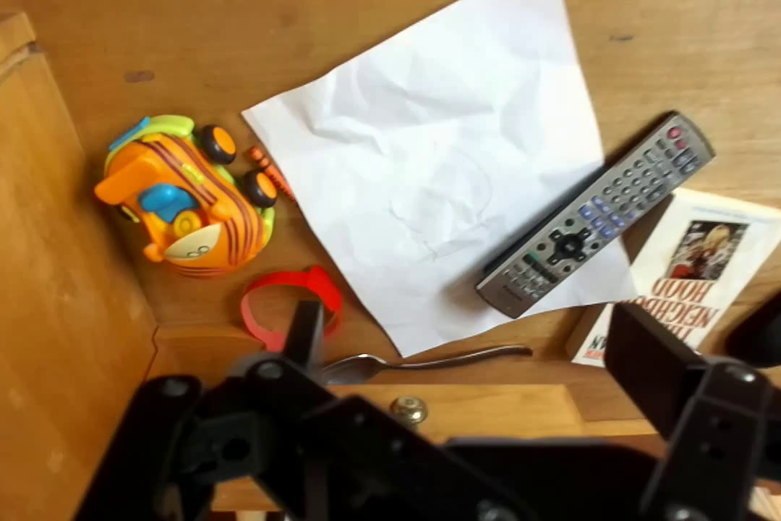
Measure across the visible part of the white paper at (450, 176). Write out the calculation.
Actual size ≈ 21.4 cm
Edge pixels: (322, 243), (590, 105)
Size in the image = √((590 - 322)² + (243 - 105)²) = 301 px
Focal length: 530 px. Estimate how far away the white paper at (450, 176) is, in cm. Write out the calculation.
Distance from the camera = focal length × actual size / size in the image = 530 × 21.4 / 301 = 37.7 cm
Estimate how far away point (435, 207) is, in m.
0.40
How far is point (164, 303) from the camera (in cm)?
46.9
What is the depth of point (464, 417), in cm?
31.6
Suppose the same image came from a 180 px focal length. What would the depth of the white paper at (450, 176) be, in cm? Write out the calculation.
Distance from the camera = focal length × actual size / size in the image = 180 × 21.4 / 301 = 12.8 cm
